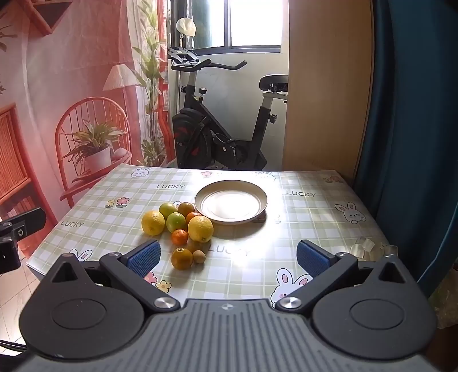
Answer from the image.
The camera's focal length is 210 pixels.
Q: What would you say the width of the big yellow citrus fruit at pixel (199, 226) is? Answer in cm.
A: 5.3 centimeters.
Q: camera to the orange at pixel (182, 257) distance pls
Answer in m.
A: 0.380 meters.
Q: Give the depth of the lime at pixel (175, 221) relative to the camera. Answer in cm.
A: 46.3 centimeters.
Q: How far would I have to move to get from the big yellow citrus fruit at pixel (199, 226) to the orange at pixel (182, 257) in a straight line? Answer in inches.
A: 3.0 inches.
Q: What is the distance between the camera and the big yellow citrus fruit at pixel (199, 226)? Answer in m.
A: 0.430 meters.
